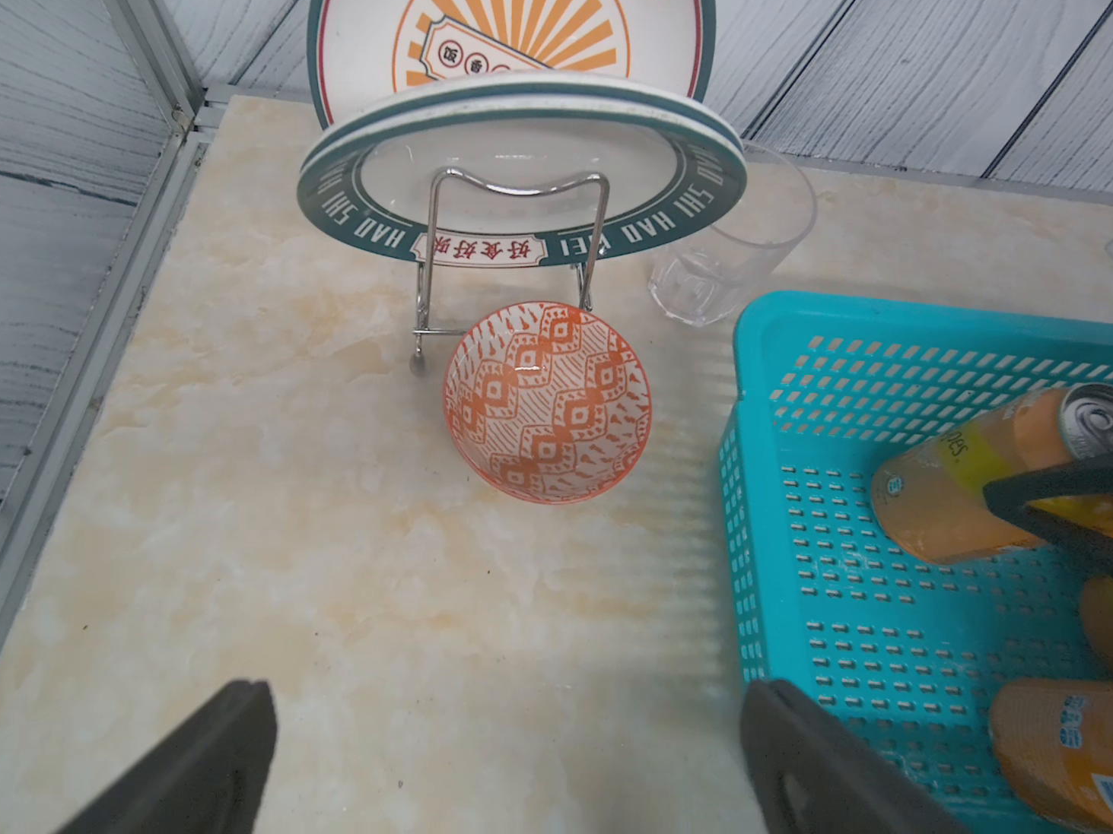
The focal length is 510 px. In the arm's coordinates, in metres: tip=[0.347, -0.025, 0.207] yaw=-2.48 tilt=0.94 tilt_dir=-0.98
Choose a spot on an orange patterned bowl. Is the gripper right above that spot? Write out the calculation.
Orange patterned bowl: pixel (548, 404)
Spot straight below the gripper: (461, 683)
Offset right in the image ≈ 0.052 m
Offset up in the image ≈ 0.148 m
Image right, in the arm's axes = (cos(yaw), sin(yaw)) = (cos(-2.48), sin(-2.48)) = (-0.789, -0.614)
Image up, in the arm's axes = (-sin(yaw), cos(yaw)) = (0.614, -0.789)
Move = offset right × image right + offset up × image up = 0.052 × (-0.789, -0.614) + 0.148 × (0.614, -0.789) = (0.050, -0.149) m
New position = tip + move = (0.347, -0.025) + (0.050, -0.149) = (0.397, -0.174) m
Distance to move = √(0.050² + (-0.149)²) = 0.157 m
Lined up (within 0.02 m)? 0.157 ≥ 0.02, so no
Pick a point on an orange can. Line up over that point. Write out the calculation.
Orange can: pixel (1056, 426)
Spot straight below the gripper: (461, 683)
Offset right in the image ≈ 0.256 m
Offset up in the image ≈ 0.094 m
Image right, in the arm's axes = (cos(yaw), sin(yaw)) = (cos(-2.48), sin(-2.48)) = (-0.789, -0.614)
Image up, in the arm's axes = (-sin(yaw), cos(yaw)) = (0.614, -0.789)
Move = offset right × image right + offset up × image up = 0.256 × (-0.789, -0.614) + 0.094 × (0.614, -0.789) = (-0.144, -0.231) m
New position = tip + move = (0.347, -0.025) + (-0.144, -0.231) = (0.203, -0.256) m
Distance to move = √((-0.144)² + (-0.231)²) = 0.272 m
Lined up before the move (within 0.02 m)? 0.272 ≥ 0.02, so no
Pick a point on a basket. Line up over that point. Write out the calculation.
Basket: pixel (894, 635)
Spot straight below the gripper: (461, 683)
Offset right in the image ≈ 0.251 m
Offset up in the image ≈ 0.021 m
Image right, in the arm's axes = (cos(yaw), sin(yaw)) = (cos(-2.48), sin(-2.48)) = (-0.789, -0.614)
Image up, in the arm's axes = (-sin(yaw), cos(yaw)) = (0.614, -0.789)
Move = offset right × image right + offset up × image up = 0.251 × (-0.789, -0.614) + 0.021 × (0.614, -0.789) = (-0.185, -0.171) m
New position = tip + move = (0.347, -0.025) + (-0.185, -0.171) = (0.162, -0.196) m
Distance to move = √((-0.185)² + (-0.171)²) = 0.252 m
Lined up before the move (within 0.02 m)? 0.252 ≥ 0.02, so no
